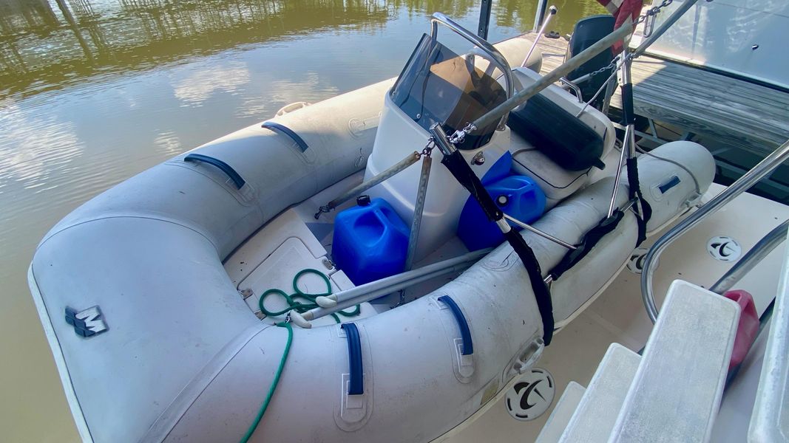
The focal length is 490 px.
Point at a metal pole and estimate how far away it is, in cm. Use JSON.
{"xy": [390, 283], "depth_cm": 177.1}
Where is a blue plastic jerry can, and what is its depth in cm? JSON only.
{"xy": [369, 241], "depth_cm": 183.7}
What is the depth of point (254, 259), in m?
1.983
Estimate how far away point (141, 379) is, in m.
1.315
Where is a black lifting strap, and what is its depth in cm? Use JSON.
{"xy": [510, 237], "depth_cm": 168.1}
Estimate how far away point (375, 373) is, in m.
1.446
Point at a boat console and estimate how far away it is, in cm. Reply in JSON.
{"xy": [449, 108], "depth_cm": 180.4}
